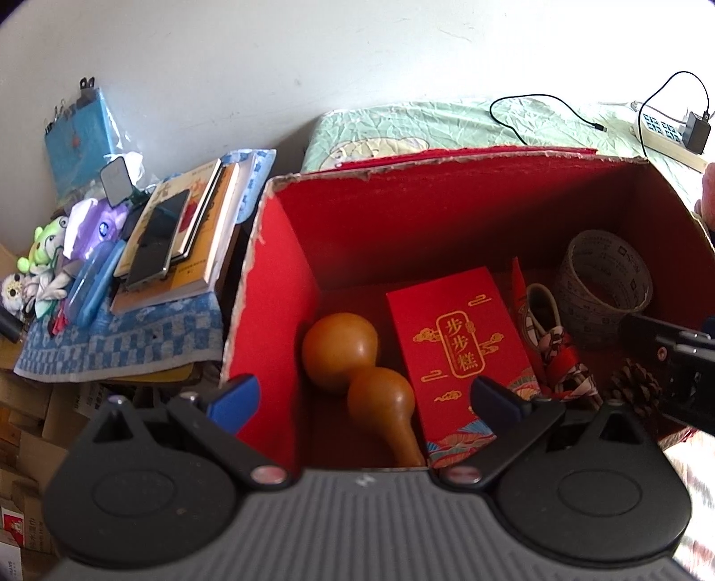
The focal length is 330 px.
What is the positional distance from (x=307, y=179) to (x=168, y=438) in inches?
6.74

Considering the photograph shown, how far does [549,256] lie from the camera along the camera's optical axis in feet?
0.87

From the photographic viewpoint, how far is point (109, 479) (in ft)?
0.15

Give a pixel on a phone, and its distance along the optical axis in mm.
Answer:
[158,240], 361 mm

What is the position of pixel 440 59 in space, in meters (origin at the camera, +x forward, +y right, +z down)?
(0.445, 0.120, -0.399)

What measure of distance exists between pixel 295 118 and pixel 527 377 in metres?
0.57

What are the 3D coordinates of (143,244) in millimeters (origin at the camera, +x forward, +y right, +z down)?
(366, -300, -70)

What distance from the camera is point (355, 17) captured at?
0.39 m

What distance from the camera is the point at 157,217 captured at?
0.39 metres

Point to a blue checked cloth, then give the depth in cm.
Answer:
(116,349), 33.1 cm

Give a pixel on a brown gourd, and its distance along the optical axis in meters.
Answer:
[352,357], 0.211 meters

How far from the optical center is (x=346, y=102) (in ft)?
1.71

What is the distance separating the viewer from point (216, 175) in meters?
0.45

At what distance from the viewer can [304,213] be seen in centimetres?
22.8

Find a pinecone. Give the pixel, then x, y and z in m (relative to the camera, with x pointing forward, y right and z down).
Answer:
[634,389], at (0.165, 0.179, 0.062)

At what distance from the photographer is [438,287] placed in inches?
9.25

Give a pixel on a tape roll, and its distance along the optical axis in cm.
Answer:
(603, 281), 25.4 cm

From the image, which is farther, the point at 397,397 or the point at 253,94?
the point at 253,94

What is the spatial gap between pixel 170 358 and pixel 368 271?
232 millimetres

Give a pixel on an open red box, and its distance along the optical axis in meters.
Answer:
(286, 277), 0.219 meters

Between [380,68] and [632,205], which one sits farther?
[380,68]

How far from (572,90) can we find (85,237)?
0.93 m

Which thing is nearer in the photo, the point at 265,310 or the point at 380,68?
the point at 265,310
